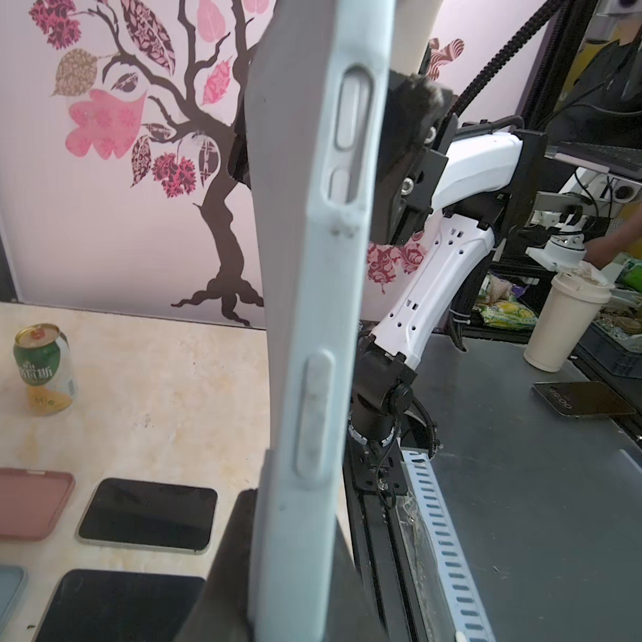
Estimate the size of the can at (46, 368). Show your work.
Real size ~ 12.5 cm
Opposite edges: (33, 325), (60, 411)
Apparent size = sqrt((60 - 33)**2 + (411 - 325)**2) = 90 px
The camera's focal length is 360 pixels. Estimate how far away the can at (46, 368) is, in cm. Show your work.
Distance = focal length * real size / apparent size = 360 * 12.5 / 90 = 50.0 cm
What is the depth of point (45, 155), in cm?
71.6
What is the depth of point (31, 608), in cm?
34.5
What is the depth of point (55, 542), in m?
0.394
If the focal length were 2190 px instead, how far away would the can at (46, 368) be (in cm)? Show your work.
Distance = focal length * real size / apparent size = 2190 * 12.5 / 90 = 304.2 cm
